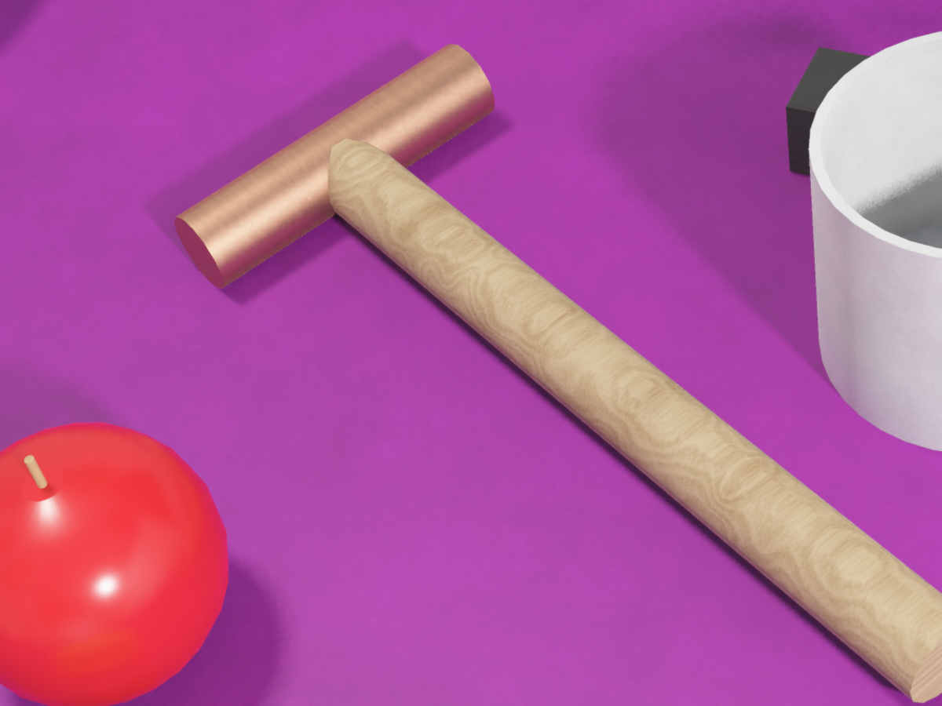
Q: Need depth of the hammer located at (567,354) from the camera. In cm, please. Return JSON.
A: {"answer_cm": 55.3}
Q: Find the distance between the hammer located at (567,354) and the surface at (545,314). In cm, please. Return JSON.
A: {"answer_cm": 1.6}
Q: what's the real distance the surface at (538,528) to the surface at (301,143)
In cm, please. Return JSON.
A: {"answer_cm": 16.0}
Q: I need to know which is nearer the camera, the surface at (845,1) or the surface at (905,403). Return JSON.
A: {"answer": "surface at (905,403)"}
